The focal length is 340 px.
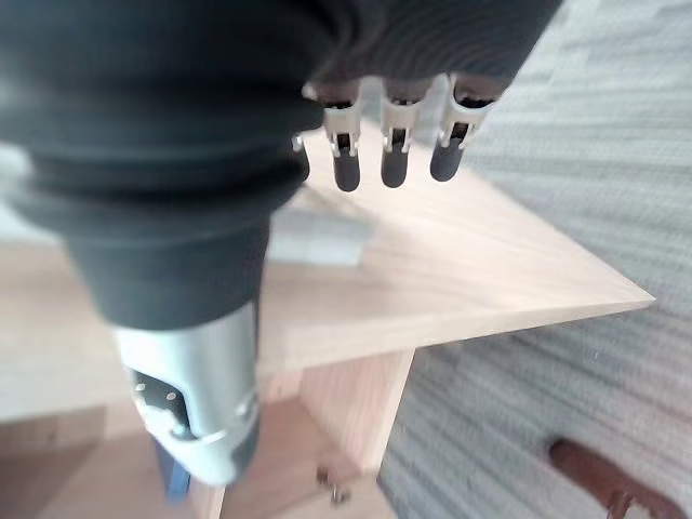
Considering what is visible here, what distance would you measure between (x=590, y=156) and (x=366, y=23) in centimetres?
70.8

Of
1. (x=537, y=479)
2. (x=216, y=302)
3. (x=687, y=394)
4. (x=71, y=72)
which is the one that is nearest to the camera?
(x=71, y=72)

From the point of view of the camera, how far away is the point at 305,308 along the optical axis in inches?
4.71

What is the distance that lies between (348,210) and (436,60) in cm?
11.6

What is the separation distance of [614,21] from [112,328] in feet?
2.780

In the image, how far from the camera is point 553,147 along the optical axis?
637 mm

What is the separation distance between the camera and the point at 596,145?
589 mm

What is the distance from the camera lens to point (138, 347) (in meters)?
0.075

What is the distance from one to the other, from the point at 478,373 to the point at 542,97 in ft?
1.809

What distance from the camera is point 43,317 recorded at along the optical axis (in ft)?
0.267

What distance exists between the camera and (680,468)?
0.489 meters

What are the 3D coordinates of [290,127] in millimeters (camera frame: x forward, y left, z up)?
(62, 7, 27)

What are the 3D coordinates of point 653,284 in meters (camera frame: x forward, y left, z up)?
(0.521, -0.496, -0.014)

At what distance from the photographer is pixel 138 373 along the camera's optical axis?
0.079m

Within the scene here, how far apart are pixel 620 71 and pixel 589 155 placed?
0.138 metres

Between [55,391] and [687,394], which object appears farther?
[687,394]

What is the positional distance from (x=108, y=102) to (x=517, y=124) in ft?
2.650

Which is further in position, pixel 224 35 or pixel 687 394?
pixel 687 394

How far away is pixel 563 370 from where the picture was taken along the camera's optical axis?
593 mm

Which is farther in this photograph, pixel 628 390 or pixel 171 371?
pixel 628 390

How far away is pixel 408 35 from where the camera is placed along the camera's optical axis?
75 mm

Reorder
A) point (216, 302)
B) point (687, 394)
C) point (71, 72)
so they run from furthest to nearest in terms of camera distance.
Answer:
point (687, 394), point (216, 302), point (71, 72)

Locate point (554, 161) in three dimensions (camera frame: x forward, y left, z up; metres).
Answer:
(0.634, -0.416, 0.211)
